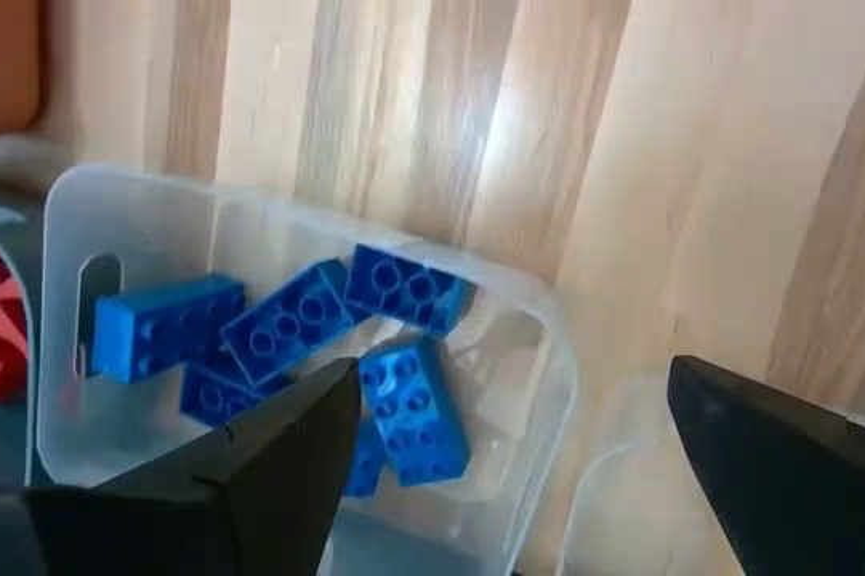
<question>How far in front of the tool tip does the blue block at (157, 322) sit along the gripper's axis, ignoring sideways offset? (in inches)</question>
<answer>About 4.0 in, forward only.</answer>
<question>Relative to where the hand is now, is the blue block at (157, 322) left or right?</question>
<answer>Hmm, left.</answer>
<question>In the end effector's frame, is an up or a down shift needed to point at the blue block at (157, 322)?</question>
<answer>Go down.</answer>
